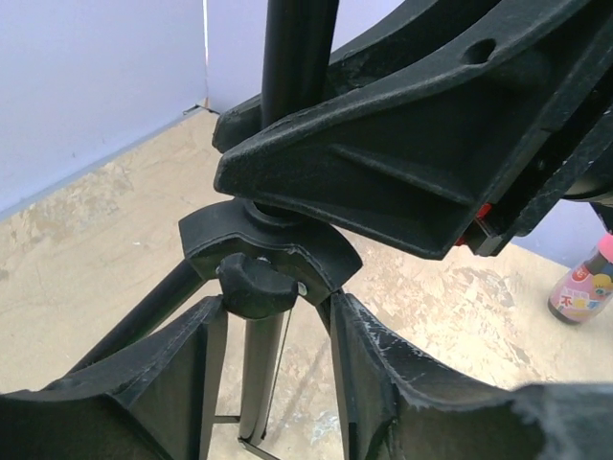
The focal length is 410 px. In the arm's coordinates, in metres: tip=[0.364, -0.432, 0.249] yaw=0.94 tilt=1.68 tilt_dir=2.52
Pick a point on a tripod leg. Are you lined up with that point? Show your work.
Tripod leg: pixel (262, 333)
Going straight down, the gripper lands at: (279, 303)
Error right in the picture ≈ -0.005 m
Error up in the picture ≈ 0.026 m (measured parallel to the ground, though from here the point appears below the landing spot)
Picture right, in the arm's axes = (cos(yaw), sin(yaw)) = (cos(0.94), sin(0.94)) = (0.590, 0.808)
Picture up, in the arm's axes = (-sin(yaw), cos(yaw)) = (-0.808, 0.590)
Move = error right · picture right + error up · picture up = -0.005 · (0.590, 0.808) + 0.026 · (-0.808, 0.590) = (-0.024, 0.011) m
Goal = tip + move = (0.364, -0.432) + (-0.024, 0.011) = (0.340, -0.421) m
Distance to move = √((-0.024)² + 0.011²) = 0.026 m
Lined up (within 0.02 m)? 0.026 ≥ 0.02, so no
